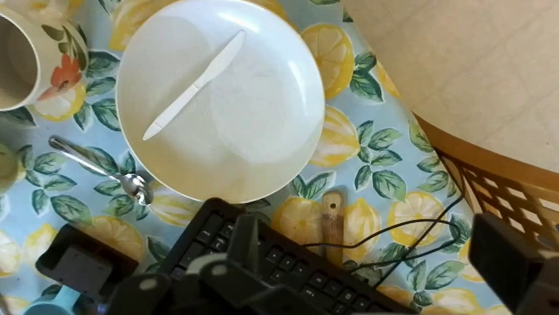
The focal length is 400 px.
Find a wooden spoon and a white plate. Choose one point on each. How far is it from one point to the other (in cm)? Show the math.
Wooden spoon: pixel (333, 220), depth ≈ 49.4 cm
White plate: pixel (272, 111), depth ≈ 44.3 cm
Offset in the image plane ≈ 14.6 cm
Depth offset = 49.4 − 44.3 = 5.1 cm
Distance = √(offset in the image plane² + depth offset²) = √(14.6² + 5.1²) = 15.5 cm
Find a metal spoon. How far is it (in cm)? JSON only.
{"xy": [99, 168], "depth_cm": 45.9}
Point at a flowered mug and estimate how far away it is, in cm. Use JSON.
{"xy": [63, 62], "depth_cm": 36.3}
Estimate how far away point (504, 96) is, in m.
1.240
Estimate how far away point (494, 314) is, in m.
0.565
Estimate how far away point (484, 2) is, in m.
1.141
